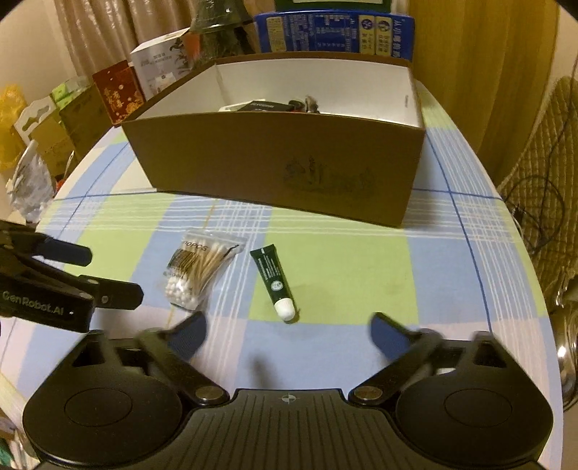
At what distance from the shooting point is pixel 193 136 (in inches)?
9.79

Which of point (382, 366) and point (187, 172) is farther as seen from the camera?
point (187, 172)

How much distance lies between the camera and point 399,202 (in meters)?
0.24

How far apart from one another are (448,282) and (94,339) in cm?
26.3

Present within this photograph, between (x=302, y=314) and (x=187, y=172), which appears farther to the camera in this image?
(x=187, y=172)

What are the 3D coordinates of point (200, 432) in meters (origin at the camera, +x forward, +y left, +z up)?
(0.043, 0.018, -0.036)

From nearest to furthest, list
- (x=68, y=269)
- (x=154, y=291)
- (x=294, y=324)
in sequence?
(x=294, y=324) < (x=154, y=291) < (x=68, y=269)

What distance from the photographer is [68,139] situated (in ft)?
2.67

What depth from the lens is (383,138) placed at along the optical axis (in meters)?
0.19

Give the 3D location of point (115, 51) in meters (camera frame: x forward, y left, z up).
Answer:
(1.048, 1.054, 1.216)

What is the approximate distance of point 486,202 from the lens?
277 millimetres

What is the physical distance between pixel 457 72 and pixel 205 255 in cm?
74.5

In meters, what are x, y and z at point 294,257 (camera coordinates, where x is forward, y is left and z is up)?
(0.260, -0.006, -0.006)

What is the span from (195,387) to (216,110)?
1.634 feet

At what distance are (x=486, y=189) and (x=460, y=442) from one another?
366 mm

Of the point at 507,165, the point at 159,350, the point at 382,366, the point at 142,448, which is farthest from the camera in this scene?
the point at 507,165

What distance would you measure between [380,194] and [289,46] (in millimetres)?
360

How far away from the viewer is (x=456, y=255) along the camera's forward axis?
0.24 m

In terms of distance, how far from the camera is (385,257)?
0.25 metres

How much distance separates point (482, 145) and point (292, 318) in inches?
33.39

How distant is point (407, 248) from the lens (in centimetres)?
25.1

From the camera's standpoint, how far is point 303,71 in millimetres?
369

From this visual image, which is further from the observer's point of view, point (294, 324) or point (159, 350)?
point (294, 324)
